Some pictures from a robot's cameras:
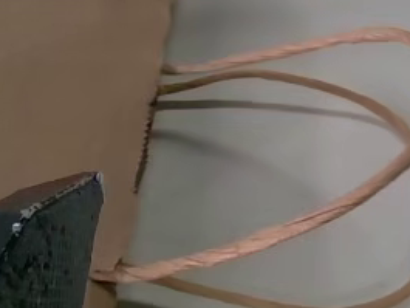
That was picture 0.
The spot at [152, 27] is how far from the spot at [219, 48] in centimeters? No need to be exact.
3
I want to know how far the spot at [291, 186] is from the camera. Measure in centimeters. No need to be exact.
20
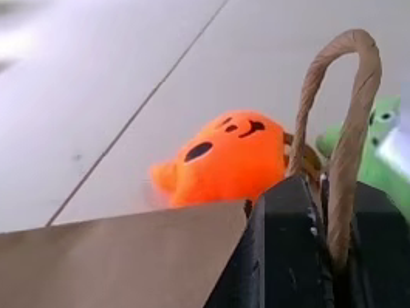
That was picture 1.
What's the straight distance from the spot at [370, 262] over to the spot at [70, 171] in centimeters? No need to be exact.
38
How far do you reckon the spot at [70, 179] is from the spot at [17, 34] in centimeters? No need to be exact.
31
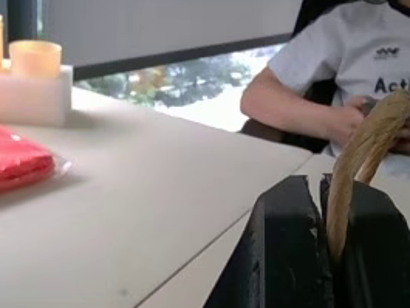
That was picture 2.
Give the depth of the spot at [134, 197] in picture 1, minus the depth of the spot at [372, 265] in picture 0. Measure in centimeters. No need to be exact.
22
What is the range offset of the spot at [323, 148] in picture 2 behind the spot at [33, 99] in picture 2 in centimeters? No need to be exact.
40
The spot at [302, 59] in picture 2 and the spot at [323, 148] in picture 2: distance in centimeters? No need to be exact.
18
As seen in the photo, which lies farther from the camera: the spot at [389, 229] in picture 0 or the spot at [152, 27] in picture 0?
spot at [152, 27] in picture 0
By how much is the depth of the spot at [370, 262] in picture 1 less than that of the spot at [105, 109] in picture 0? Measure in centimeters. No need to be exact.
14
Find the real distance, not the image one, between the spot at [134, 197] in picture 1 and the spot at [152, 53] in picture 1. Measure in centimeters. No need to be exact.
23
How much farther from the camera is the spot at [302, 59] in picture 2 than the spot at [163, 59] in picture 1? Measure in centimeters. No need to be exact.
60
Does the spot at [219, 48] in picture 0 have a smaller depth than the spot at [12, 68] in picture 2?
yes
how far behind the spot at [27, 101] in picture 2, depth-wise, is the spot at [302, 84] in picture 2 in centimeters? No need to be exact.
47
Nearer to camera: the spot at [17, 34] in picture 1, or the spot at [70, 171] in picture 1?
spot at [70, 171] in picture 1
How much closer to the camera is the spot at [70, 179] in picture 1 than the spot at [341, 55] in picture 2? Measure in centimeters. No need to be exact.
69
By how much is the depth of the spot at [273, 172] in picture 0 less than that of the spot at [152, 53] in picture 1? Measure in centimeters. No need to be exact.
38
